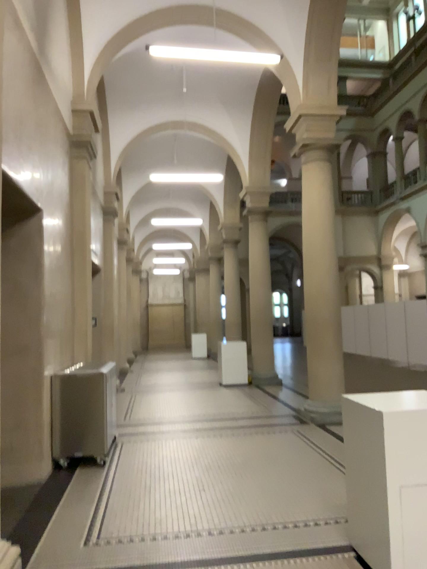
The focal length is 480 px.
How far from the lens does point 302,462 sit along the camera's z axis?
16.1ft

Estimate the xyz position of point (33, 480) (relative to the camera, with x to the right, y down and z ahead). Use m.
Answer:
(-1.63, 1.78, 4.30)

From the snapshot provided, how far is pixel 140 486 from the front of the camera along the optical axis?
14.4 ft

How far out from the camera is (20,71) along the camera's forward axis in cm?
334

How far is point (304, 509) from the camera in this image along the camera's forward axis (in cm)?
376

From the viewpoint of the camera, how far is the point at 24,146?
156 inches

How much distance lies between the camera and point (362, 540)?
2889 millimetres

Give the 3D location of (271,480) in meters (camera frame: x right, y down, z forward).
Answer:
(0.53, 1.83, 4.42)

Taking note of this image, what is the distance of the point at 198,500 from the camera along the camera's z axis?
13.3 ft

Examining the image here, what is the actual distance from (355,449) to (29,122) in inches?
137

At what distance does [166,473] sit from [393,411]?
2755mm

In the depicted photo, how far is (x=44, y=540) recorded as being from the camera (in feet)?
11.0

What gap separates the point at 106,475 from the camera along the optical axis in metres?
4.73

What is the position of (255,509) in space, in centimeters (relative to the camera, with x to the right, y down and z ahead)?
(33, 181, 381)
